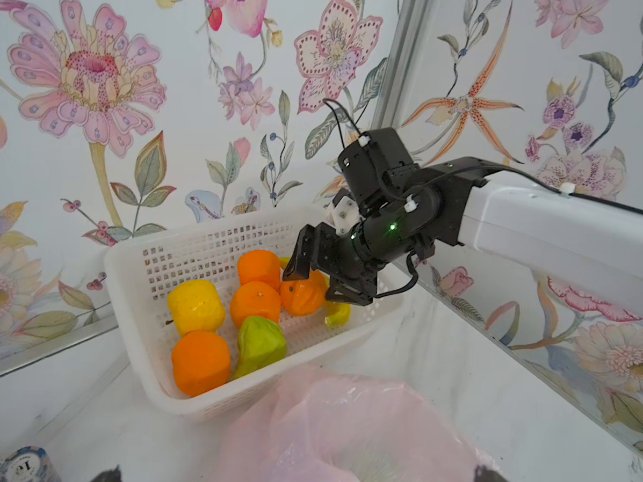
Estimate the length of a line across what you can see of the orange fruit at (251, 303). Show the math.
Real span ≈ 6.9 cm
Edges: (230, 306), (279, 300)
Span in the image = √((279 - 230)² + (306 - 300)²) = 49 px
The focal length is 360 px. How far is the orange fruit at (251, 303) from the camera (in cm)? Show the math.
Distance = focal length · real span / span in the image = 360 · 6.9 / 49 = 50.7 cm
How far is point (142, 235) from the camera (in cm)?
52.4
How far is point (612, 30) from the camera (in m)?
0.433
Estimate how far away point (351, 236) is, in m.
0.412
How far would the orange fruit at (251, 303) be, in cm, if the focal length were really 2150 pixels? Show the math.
Distance = focal length · real span / span in the image = 2150 · 6.9 / 49 = 302.8 cm
